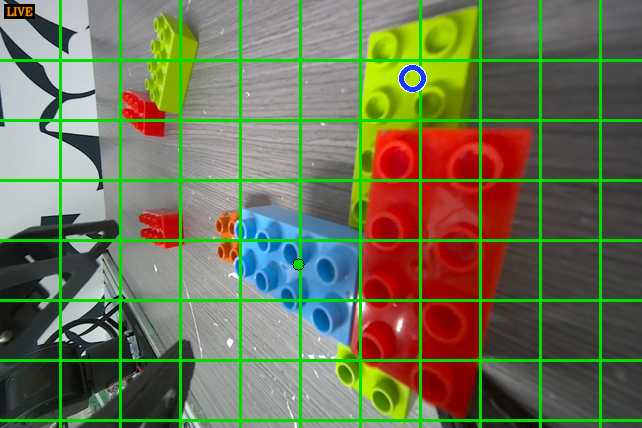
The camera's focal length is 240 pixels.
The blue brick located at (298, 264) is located 0.035 m from the end effector's fingertips.
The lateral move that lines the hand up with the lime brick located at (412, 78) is 0.029 m right.
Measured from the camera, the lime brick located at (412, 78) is 0.075 m away.
